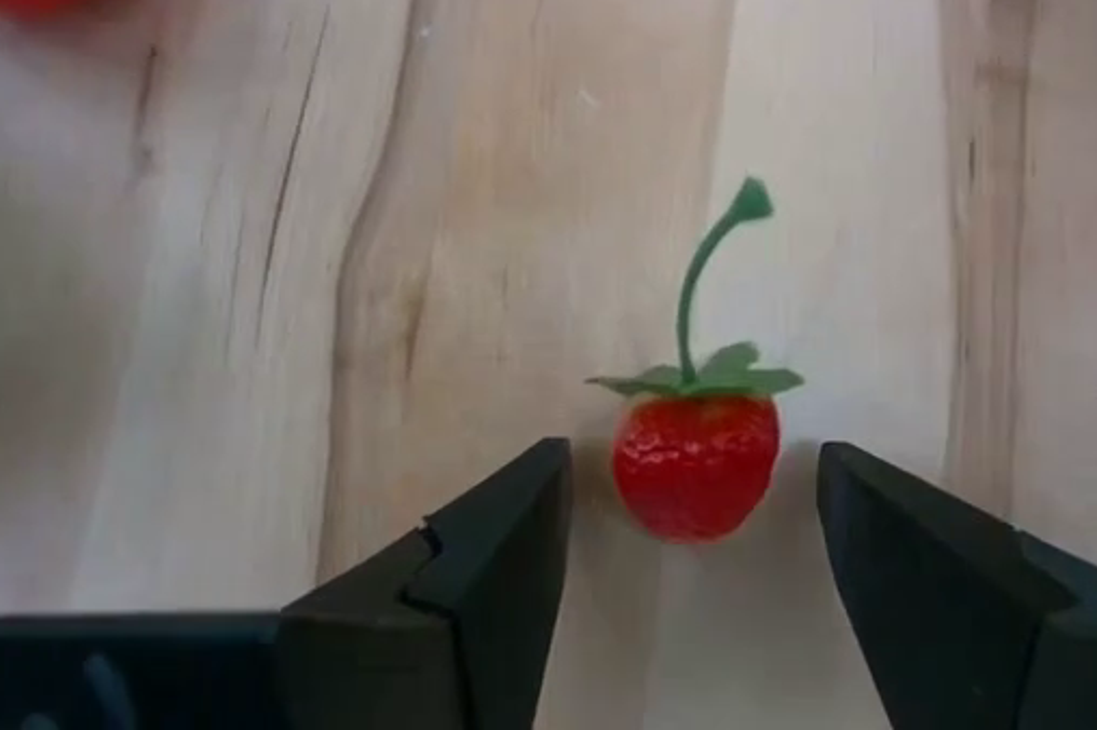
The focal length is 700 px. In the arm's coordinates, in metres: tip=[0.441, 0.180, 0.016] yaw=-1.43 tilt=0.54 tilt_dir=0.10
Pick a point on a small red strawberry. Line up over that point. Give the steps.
Small red strawberry: pixel (694, 465)
Spot straight below the gripper: (696, 469)
Offset right in the picture: about -0.002 m
Offset up in the picture: about 0.000 m
Picture right, in the arm's axes = (cos(yaw), sin(yaw)) = (cos(-1.43), sin(-1.43)) = (0.140, -0.990)
Picture up, in the arm's axes = (-sin(yaw), cos(yaw)) = (0.990, 0.140)
Move = offset right * picture right + offset up * picture up = -0.002 * (0.140, -0.990) + 0.000 * (0.990, 0.140) = (0.000, 0.002) m
Target = tip + move = (0.441, 0.180) + (0.000, 0.002) = (0.441, 0.182) m
Length of the move = sqrt(0.000^2 + 0.002^2) = 0.002 m
Lined up before moving (within 0.02 m)? 0.002 < 0.02, so yes
